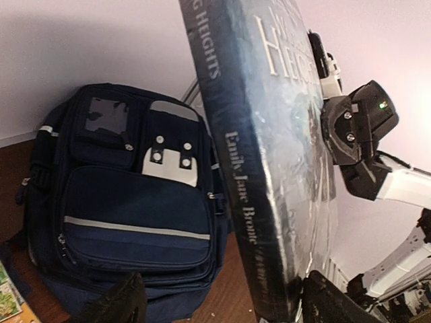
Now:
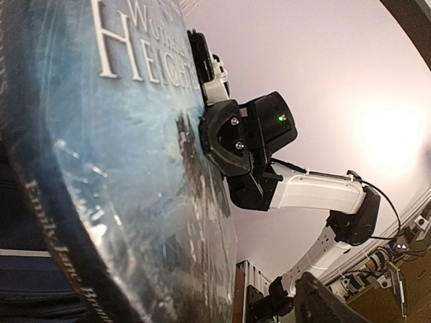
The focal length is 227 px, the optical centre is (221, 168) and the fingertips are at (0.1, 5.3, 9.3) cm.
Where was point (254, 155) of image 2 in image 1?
[362, 147]
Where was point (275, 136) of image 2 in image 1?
[379, 124]
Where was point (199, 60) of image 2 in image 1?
[316, 58]
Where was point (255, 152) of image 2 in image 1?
[363, 145]
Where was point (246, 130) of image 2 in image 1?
[356, 124]
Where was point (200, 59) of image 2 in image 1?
[317, 57]
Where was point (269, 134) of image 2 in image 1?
[374, 122]
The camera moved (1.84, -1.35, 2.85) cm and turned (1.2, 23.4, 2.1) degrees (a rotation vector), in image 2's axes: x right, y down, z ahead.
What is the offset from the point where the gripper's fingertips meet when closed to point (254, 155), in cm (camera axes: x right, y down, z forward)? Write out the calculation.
Same point in image 1: (362, 147)
Lens distortion: too large to triangulate
Depth: about 21.1 cm
Right of the camera = (x - centre x) * depth / focal length = (254 - 221) * 21.1 / 227 = 3.1 cm
Down from the camera = (y - centre y) * depth / focal length = (155 - 168) * 21.1 / 227 = -1.2 cm
From the fingertips = (right, down, depth) - fingertips = (3.1, -1.2, 21.1) - (0.1, 5.3, 9.3) = (3.0, -6.5, 11.8) cm
Between the fingers? no
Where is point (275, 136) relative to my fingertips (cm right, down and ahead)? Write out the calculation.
Same point in image 1: (379, 124)
Lens distortion: too large to triangulate
Depth: about 28.8 cm
Right of the camera: about 7.0 cm
Down from the camera: about -4.1 cm
From the fingertips = (right, down, depth) - fingertips = (7.0, -4.1, 28.8) - (0.1, 5.3, 9.3) = (6.9, -9.4, 19.5) cm
Between the fingers? no
